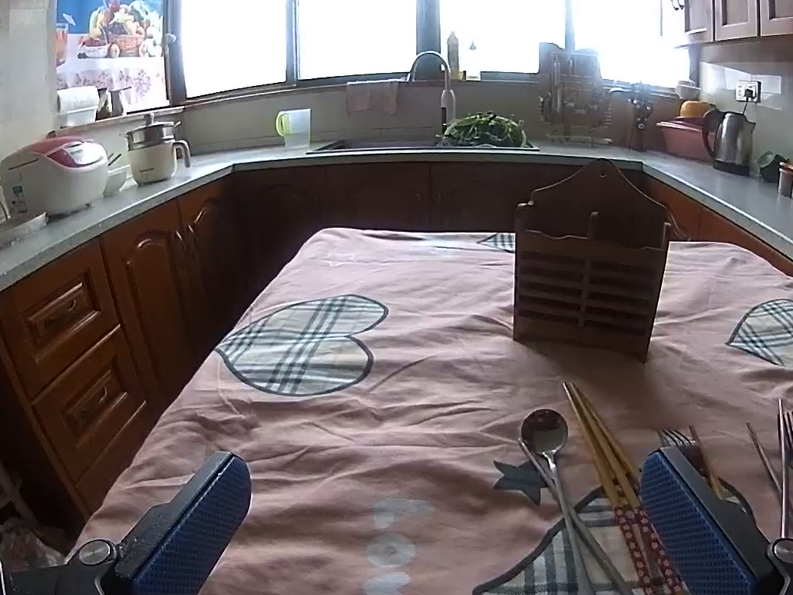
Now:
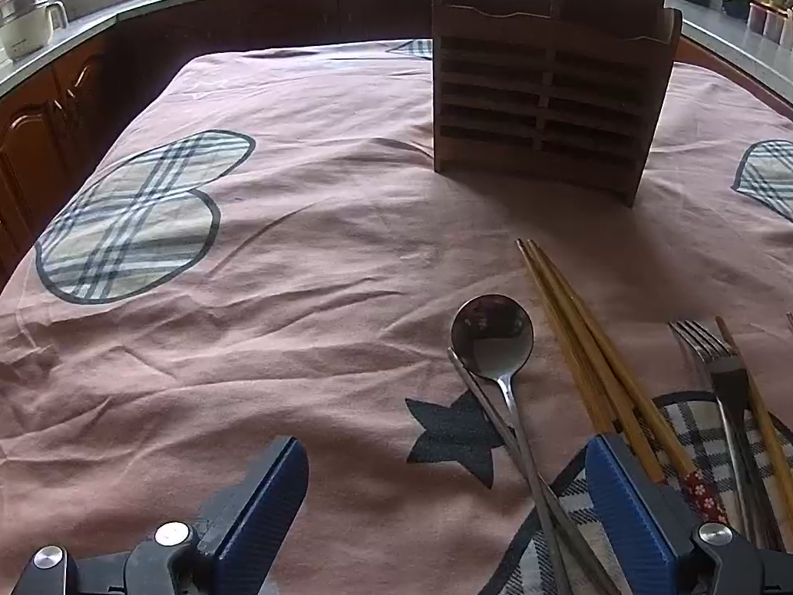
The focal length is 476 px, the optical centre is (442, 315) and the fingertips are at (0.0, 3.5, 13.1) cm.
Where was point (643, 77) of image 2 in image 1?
[649, 274]
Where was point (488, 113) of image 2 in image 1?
[549, 301]
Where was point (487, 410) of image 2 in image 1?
[539, 470]
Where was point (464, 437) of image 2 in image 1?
[525, 480]
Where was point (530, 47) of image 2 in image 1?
[576, 258]
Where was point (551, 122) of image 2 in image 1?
[590, 307]
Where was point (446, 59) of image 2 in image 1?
[523, 265]
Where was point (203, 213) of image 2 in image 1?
[359, 352]
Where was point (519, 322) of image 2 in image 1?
[560, 424]
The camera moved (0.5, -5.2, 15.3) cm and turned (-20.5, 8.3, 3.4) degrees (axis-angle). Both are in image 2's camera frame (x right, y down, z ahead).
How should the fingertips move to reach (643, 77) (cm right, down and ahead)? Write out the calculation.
In image 1: (649, 274)
Lens distortion: too large to triangulate
Estimated depth ≈ 23.8 cm
Right of the camera ≈ 12.0 cm
Down from the camera ≈ -14.2 cm
From the fingertips = (right, down, depth) - fingertips = (12.0, -14.2, 23.8) - (0.0, 3.5, 13.1) = (12.0, -17.7, 10.7) cm
If I closed now, would that point be between the fingertips? no
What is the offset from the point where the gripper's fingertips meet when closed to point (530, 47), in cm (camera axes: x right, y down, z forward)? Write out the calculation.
In image 1: (576, 258)
Lens distortion: too large to triangulate
Estimated depth ≈ 24.3 cm
Right of the camera ≈ 5.2 cm
Down from the camera ≈ -15.7 cm
From the fingertips = (right, down, depth) - fingertips = (5.2, -15.7, 24.3) - (0.0, 3.5, 13.1) = (5.2, -19.2, 11.2) cm
If I closed now, would that point be between the fingertips? no
